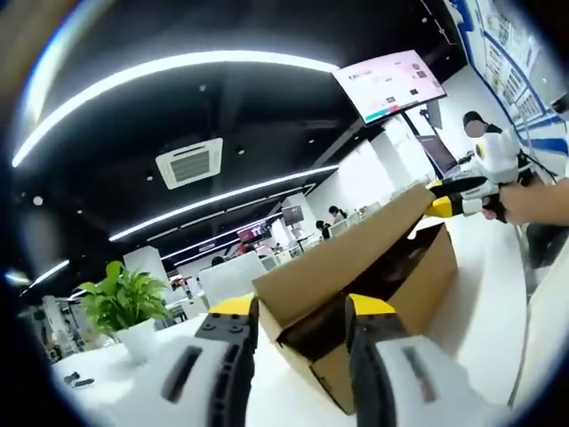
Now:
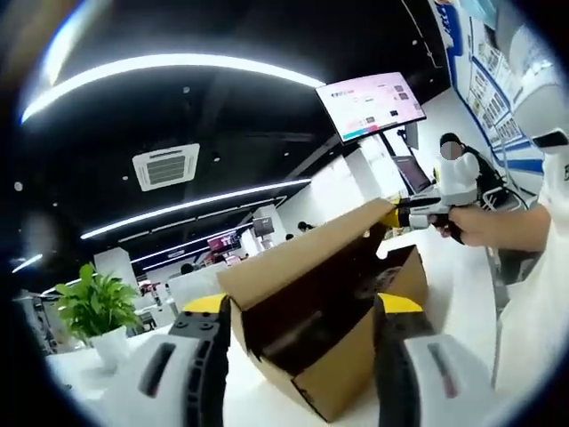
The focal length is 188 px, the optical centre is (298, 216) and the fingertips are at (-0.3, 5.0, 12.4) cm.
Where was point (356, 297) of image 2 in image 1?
[384, 280]
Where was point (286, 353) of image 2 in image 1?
[310, 337]
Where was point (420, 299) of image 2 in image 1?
[449, 282]
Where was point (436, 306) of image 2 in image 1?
[466, 288]
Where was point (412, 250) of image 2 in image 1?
[441, 228]
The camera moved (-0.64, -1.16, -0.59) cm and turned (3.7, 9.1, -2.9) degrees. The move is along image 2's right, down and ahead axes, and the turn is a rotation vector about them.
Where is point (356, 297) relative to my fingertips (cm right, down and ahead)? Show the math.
Same point in image 1: (384, 280)
Lens distortion: too large to triangulate
Depth ≈ 27.7 cm
Right of the camera ≈ 9.6 cm
Down from the camera ≈ 13.3 cm
From the fingertips = (right, down, depth) - fingertips = (9.6, 13.3, 27.7) - (-0.3, 5.0, 12.4) = (9.9, 8.3, 15.3) cm
Would closing now pinch that exact spot? no
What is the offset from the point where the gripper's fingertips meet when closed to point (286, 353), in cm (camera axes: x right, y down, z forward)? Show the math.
Same point in image 1: (310, 337)
Lens distortion: too large to triangulate
Depth ≈ 19.5 cm
Right of the camera ≈ -1.5 cm
Down from the camera ≈ 17.8 cm
From the fingertips = (right, down, depth) - fingertips = (-1.5, 17.8, 19.5) - (-0.3, 5.0, 12.4) = (-1.2, 12.8, 7.1) cm
Would closing now pinch that exact spot? no
